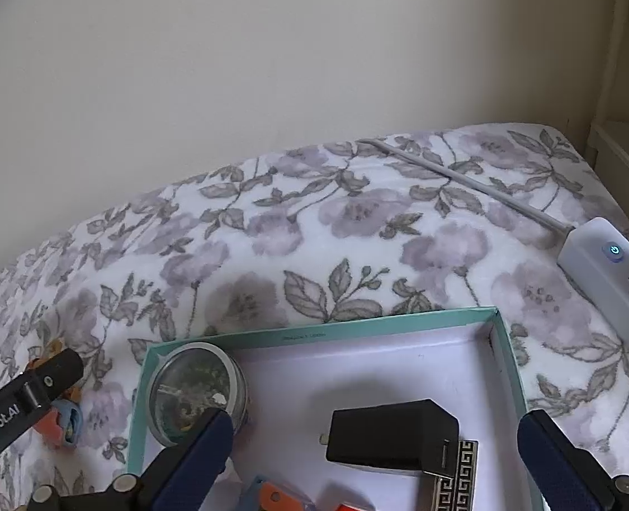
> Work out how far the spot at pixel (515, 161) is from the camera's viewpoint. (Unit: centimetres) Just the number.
30.0
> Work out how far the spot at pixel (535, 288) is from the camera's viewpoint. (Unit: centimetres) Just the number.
20.5
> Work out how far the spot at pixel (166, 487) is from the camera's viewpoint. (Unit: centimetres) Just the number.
6.3
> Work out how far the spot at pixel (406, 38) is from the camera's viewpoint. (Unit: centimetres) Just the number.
31.0
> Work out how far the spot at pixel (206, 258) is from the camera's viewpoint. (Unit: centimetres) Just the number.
30.4
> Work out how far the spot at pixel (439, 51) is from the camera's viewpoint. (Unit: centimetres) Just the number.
31.5
